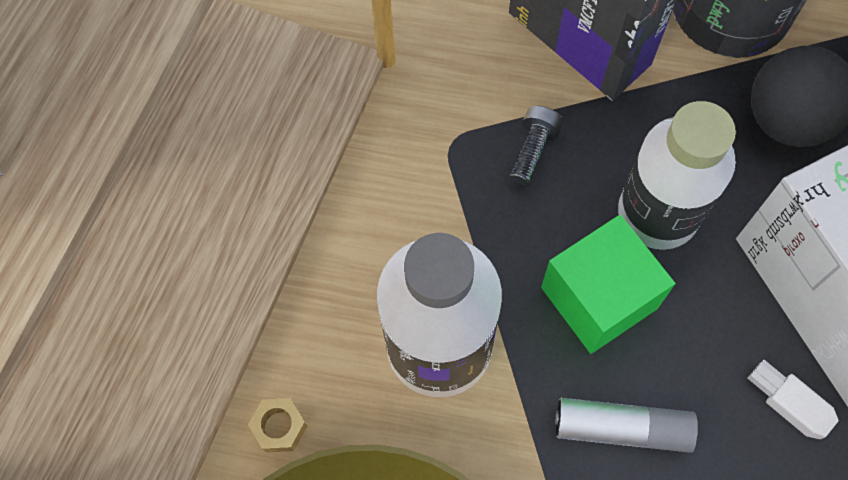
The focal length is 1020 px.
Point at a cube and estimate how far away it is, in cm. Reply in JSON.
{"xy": [606, 283], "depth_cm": 52.0}
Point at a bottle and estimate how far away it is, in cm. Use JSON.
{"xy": [679, 175], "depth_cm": 49.9}
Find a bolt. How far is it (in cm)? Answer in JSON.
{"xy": [535, 140], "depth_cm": 58.2}
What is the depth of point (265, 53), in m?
0.61
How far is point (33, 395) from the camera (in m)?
0.54
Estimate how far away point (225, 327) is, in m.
0.56
